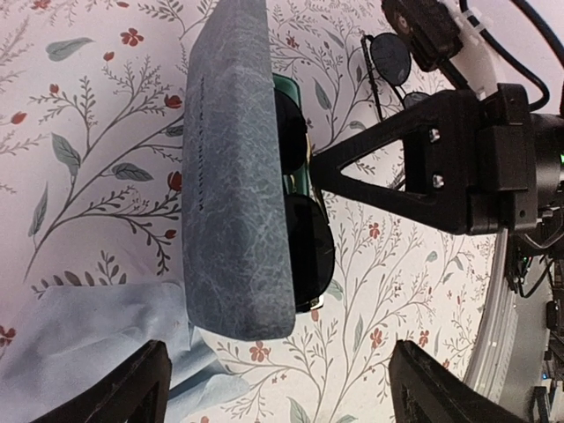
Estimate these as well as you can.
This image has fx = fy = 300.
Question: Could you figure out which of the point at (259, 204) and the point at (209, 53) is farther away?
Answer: The point at (209, 53).

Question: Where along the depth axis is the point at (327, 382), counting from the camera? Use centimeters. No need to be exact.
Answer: Approximately 18 centimeters.

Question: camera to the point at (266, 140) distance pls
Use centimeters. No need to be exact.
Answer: Approximately 10 centimeters.

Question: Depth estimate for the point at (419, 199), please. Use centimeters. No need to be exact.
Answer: Approximately 13 centimeters.

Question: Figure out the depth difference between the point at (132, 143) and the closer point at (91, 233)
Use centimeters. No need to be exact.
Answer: Approximately 2 centimeters.

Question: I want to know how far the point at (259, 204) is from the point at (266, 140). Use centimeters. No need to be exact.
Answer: Approximately 2 centimeters.

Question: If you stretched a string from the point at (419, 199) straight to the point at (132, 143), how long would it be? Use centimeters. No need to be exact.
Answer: Approximately 16 centimeters.

